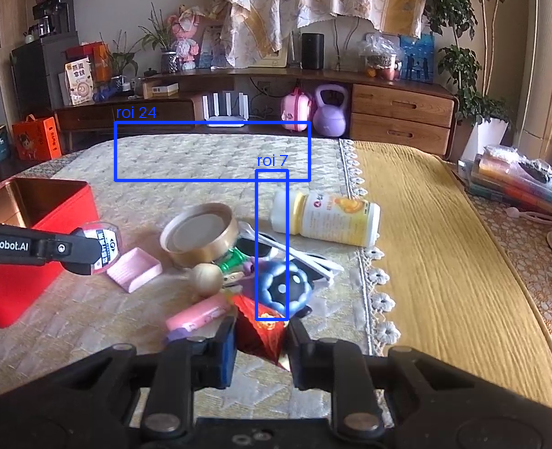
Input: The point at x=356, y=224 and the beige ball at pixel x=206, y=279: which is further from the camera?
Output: the point at x=356, y=224
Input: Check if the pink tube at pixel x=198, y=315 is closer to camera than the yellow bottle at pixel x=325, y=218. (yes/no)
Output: yes
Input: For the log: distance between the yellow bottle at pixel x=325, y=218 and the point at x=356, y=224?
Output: 3.0 cm
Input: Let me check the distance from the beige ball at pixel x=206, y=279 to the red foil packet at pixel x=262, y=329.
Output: 15.5 cm
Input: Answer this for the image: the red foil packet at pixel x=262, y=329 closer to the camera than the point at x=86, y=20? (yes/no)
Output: yes
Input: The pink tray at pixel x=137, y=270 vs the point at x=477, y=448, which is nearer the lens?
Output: the point at x=477, y=448
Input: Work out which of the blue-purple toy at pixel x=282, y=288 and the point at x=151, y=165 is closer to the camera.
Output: the blue-purple toy at pixel x=282, y=288
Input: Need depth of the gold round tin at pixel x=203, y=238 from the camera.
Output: 31.0 cm
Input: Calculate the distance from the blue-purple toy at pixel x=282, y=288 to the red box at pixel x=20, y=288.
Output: 24.3 cm
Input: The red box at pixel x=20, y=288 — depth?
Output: 24.6 cm
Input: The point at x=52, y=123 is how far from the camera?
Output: 193.5 cm
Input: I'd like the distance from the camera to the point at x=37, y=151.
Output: 200.3 cm
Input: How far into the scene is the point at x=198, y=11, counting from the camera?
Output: 168.8 cm
